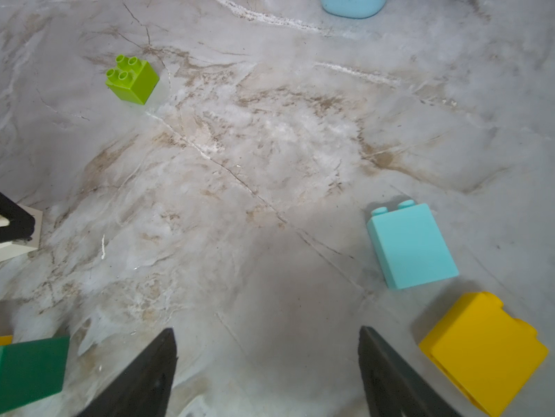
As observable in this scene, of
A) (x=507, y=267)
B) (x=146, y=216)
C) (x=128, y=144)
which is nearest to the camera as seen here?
(x=507, y=267)

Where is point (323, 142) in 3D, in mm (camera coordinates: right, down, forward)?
(34, -46, 176)

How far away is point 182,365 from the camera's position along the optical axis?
0.142m

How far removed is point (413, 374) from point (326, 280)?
0.075m

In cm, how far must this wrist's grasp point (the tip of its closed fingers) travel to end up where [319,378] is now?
5.7

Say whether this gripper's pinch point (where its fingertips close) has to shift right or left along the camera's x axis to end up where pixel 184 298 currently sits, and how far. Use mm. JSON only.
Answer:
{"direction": "left", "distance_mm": 60}

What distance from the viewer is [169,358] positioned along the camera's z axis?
8.8 centimetres

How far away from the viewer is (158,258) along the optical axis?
0.166m

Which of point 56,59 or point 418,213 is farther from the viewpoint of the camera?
point 56,59

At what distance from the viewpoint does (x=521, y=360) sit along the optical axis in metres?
0.110

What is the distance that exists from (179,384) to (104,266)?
0.097 meters

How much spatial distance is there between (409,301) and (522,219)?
80mm

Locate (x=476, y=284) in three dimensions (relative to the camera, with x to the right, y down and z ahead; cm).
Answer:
(11.0, 3.9, 13.4)

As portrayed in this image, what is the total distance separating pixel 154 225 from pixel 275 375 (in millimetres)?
127

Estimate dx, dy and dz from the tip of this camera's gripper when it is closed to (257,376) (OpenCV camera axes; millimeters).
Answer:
(-8, 40, 39)

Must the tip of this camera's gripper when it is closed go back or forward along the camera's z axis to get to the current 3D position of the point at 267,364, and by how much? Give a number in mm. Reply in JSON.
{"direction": "forward", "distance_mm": 40}

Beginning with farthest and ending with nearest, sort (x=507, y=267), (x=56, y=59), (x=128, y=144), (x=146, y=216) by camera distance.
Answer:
(x=56, y=59) → (x=128, y=144) → (x=146, y=216) → (x=507, y=267)

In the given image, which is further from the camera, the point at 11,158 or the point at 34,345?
the point at 11,158

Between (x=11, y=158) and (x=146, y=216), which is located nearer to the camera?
(x=146, y=216)

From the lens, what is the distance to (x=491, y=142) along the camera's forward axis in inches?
6.21

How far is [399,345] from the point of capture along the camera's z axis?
13.0 centimetres

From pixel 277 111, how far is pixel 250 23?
106mm

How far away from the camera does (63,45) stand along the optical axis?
270 mm

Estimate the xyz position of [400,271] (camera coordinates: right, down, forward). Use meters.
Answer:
(0.065, 0.031, 0.127)

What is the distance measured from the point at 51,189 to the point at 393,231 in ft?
0.915

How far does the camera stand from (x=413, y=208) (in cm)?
13.6

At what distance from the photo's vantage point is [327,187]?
0.540 feet
